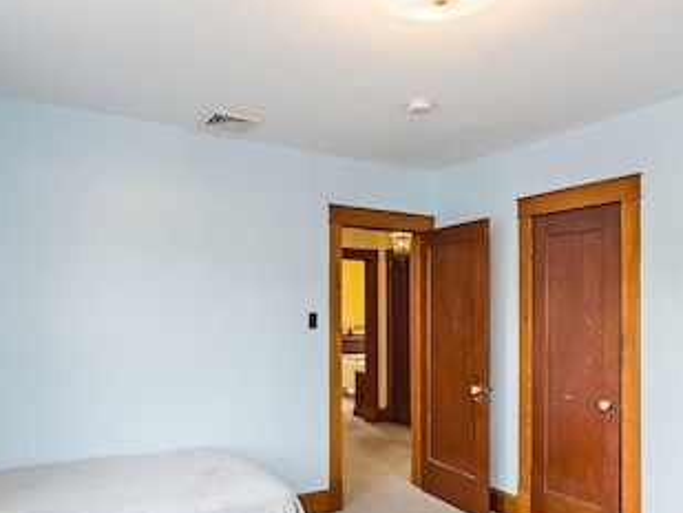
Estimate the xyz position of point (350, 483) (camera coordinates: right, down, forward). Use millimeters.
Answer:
(72, 1830, 4636)

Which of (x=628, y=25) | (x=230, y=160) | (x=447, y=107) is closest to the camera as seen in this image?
(x=628, y=25)

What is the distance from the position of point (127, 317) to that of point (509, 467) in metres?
2.65

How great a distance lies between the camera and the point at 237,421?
368 centimetres

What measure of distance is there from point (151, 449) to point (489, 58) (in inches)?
107

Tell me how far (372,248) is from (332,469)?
3.73m

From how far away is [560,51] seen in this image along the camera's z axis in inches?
100

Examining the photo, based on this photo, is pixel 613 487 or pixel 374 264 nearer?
pixel 613 487

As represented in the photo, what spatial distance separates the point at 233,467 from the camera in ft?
9.97

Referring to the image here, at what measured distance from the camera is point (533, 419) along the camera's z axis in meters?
3.76

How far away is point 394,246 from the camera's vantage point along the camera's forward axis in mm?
6984

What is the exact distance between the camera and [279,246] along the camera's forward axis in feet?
13.0

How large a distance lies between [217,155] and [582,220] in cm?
225

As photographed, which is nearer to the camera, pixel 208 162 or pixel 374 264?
pixel 208 162

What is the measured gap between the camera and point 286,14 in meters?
2.25

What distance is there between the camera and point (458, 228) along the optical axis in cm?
418

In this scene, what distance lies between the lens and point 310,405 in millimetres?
3976

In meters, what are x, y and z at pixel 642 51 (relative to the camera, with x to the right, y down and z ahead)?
(1.25, -0.84, 2.56)

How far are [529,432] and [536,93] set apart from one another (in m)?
2.09

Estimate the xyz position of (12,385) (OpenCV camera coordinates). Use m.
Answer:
(-1.72, 0.68, 3.04)

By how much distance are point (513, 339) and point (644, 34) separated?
209 cm

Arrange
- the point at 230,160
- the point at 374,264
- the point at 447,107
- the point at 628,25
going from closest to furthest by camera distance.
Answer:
the point at 628,25, the point at 447,107, the point at 230,160, the point at 374,264

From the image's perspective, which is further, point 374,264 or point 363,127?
point 374,264
